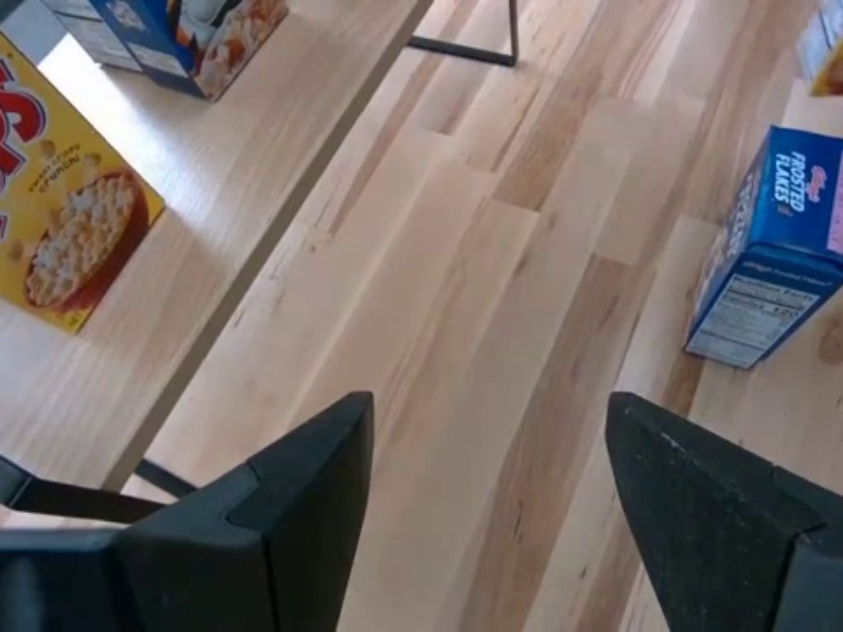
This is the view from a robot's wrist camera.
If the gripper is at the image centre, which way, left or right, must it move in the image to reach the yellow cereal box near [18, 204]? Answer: left
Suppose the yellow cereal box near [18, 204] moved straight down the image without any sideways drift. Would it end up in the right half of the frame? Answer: no
